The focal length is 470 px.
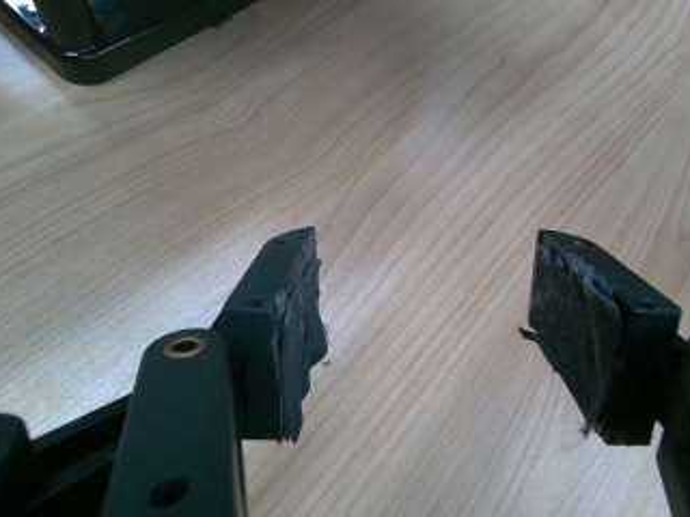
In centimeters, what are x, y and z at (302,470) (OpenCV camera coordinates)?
(-1.3, 6.7, 14.7)

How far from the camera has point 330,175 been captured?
0.635 ft

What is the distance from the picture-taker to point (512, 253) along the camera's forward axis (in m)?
0.195

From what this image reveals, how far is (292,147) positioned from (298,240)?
105mm

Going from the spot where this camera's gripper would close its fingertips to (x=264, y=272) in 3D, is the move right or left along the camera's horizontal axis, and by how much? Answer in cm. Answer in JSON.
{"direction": "left", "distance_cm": 3.3}

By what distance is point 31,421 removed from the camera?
5.53 inches

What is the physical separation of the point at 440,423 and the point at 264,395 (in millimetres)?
101

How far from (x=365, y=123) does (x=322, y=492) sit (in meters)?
0.148

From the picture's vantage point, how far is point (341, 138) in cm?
20.3

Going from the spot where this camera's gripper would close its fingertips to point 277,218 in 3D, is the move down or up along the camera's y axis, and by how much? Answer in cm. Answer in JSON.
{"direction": "up", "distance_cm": 2.2}

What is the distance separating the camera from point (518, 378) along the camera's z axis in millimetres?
173

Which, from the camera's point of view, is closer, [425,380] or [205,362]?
[205,362]

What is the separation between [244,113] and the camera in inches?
7.81

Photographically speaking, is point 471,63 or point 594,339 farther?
point 471,63

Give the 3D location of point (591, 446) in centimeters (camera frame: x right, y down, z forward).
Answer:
(9.2, 7.0, 16.7)

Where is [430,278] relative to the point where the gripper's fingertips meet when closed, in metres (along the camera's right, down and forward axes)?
(0.015, 0.002, 0.071)

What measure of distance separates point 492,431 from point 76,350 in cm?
14.0

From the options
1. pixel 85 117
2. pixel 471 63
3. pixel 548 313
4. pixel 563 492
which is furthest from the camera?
pixel 471 63

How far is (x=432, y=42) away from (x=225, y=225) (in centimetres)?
14.8

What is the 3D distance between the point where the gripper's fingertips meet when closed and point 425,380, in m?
0.067

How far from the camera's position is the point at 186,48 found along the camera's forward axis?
20.6 cm

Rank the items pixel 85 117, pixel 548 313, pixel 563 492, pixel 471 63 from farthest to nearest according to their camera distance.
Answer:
1. pixel 471 63
2. pixel 85 117
3. pixel 563 492
4. pixel 548 313

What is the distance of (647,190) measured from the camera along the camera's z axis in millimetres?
226

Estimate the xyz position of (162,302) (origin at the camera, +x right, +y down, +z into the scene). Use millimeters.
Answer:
(-61, 15, 161)

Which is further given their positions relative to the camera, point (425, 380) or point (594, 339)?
point (425, 380)

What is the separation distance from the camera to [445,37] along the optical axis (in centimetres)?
24.2
